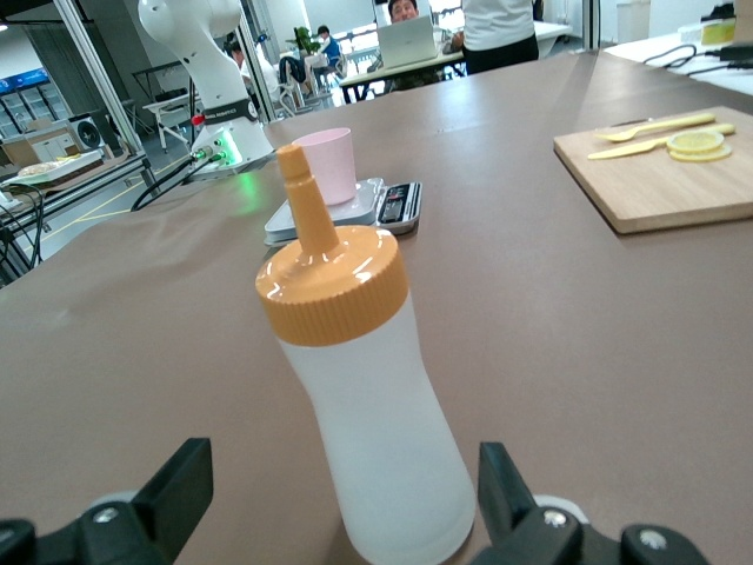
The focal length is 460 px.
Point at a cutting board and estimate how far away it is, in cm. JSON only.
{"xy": [647, 191], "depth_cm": 47.3}
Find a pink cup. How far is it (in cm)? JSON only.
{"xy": [327, 147], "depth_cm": 54.8}
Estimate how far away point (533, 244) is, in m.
0.466
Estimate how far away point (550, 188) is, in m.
0.581
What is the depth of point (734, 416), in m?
0.247
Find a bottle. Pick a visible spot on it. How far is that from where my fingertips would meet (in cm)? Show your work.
Where the fingertips would meet: at (349, 450), depth ≈ 16.4 cm
Bottle: at (333, 291), depth ≈ 14.1 cm
Ahead = object depth - fingertip depth = 14.1 - 16.4 = -2.3 cm
Right of the fingertips ≈ -0.3 cm
Down from the fingertips ≈ -5.8 cm
Straight-line distance = √(ahead² + right² + down²) = √((-2.3)² + (-0.3)² + (-5.8)²) = 6.2 cm
